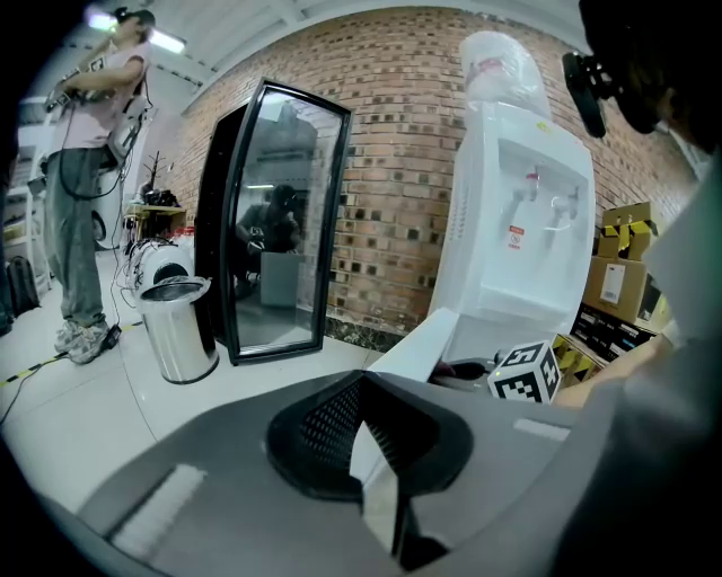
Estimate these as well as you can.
Q: Give me the depth of the spot at (314, 271). Answer in a sentence.
A: I'd estimate 643 mm.
Q: Please tell me whether the spot at (390, 175) or the spot at (465, 254) is farther from the camera. Answer in a sentence.
A: I'd go with the spot at (390, 175).
Q: how far away is the spot at (407, 211) from the camera in this shot
Answer in a sentence.
A: I'd estimate 655 mm.
